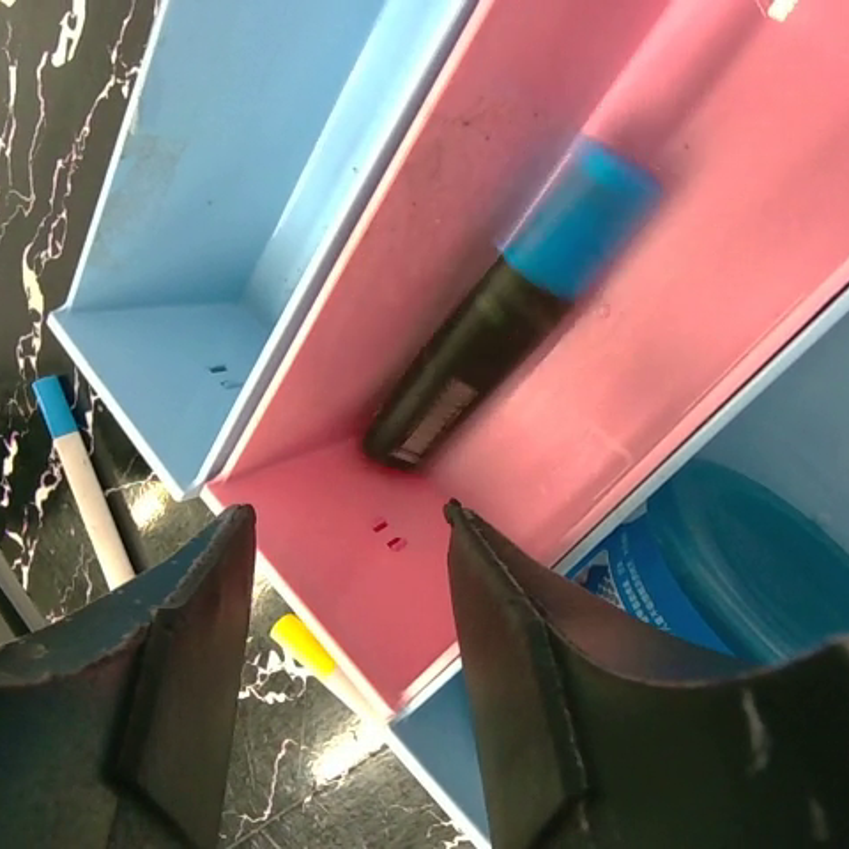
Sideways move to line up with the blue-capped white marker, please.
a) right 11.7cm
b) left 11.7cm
b)
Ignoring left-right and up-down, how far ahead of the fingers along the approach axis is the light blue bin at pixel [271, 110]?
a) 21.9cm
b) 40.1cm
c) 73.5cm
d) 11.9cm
d)
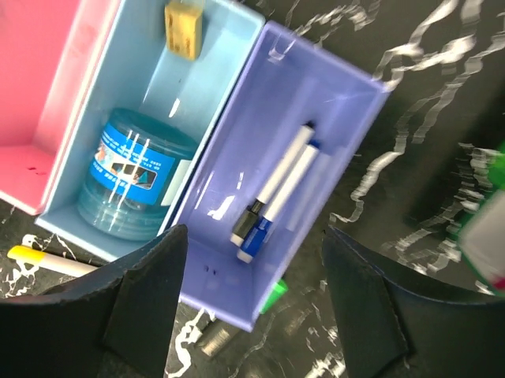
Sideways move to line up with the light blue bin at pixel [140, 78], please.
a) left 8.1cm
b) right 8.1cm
a)
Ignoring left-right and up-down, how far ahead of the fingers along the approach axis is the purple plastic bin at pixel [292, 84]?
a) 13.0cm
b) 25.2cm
a)
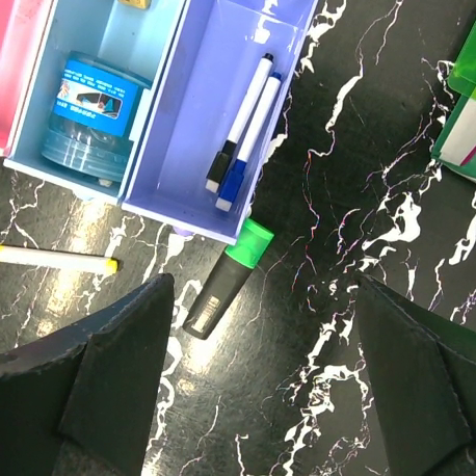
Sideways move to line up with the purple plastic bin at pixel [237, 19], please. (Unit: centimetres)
left 1.9cm
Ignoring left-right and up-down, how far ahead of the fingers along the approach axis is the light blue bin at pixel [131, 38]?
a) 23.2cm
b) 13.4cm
a)
